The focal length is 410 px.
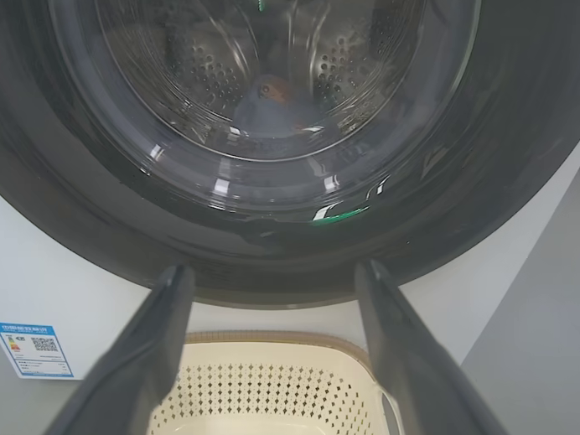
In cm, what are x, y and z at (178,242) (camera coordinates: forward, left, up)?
(33.4, 9.0, -2.1)

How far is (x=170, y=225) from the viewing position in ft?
1.08

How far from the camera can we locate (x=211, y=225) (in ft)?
1.10

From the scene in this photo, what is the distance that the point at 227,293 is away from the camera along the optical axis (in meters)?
0.36

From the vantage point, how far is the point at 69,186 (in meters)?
0.30

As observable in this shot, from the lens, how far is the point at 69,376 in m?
0.48

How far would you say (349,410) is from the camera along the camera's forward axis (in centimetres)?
43.1

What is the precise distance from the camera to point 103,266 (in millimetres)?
333

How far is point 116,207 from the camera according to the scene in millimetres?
316

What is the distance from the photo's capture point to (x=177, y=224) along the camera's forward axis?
1.086 ft
